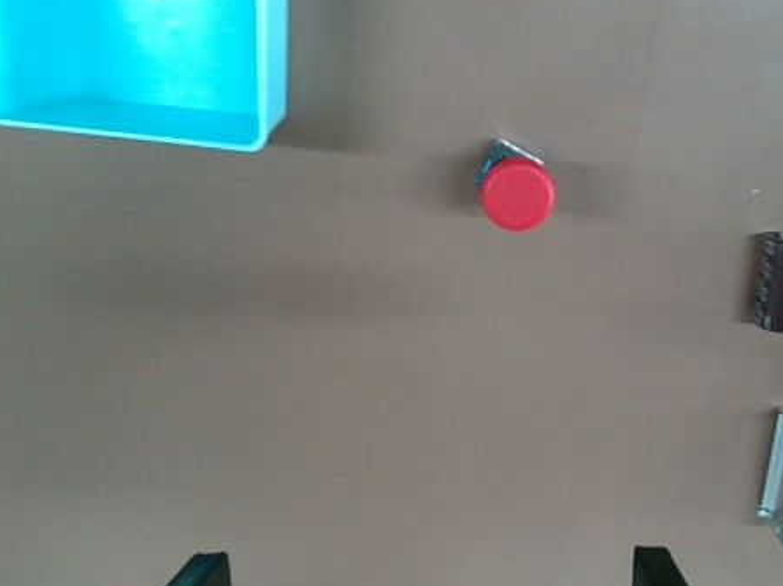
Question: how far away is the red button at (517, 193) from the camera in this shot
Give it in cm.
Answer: 36.9 cm

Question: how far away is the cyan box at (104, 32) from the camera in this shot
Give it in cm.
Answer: 40.1 cm

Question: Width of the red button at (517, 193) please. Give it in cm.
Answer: 4.5 cm

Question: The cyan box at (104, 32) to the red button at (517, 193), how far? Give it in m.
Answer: 0.266 m

